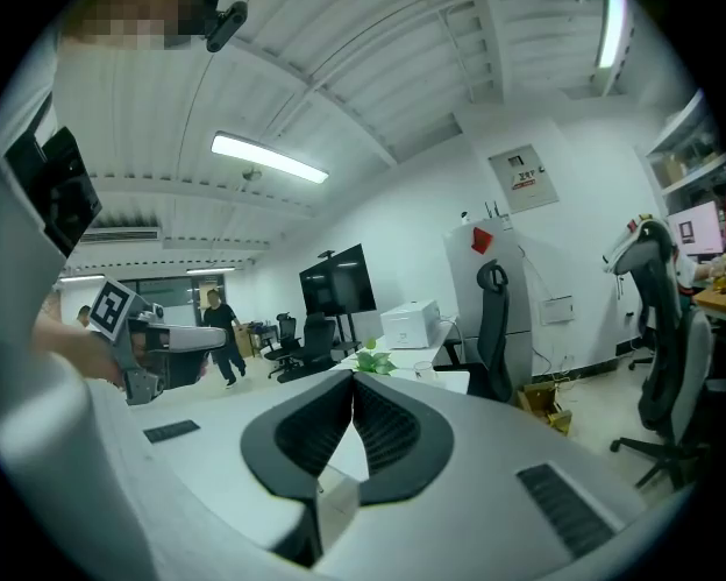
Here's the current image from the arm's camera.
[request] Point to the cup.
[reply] (x=422, y=368)
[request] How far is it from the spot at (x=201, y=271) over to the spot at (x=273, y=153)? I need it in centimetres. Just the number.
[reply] 375
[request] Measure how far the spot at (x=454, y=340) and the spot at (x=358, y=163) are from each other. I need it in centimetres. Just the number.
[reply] 232
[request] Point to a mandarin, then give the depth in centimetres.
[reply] mandarin not visible
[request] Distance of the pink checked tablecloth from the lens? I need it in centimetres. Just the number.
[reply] no pink checked tablecloth in this image
